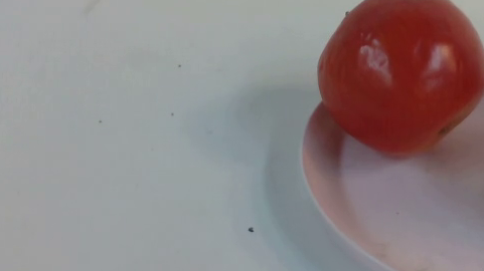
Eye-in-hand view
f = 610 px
> Could you tell me the width of the apple at <402, 67>?
approximately 7.7 cm
> need distance the pink plate at <414, 229> to the apple at <402, 67>
approximately 7.5 cm
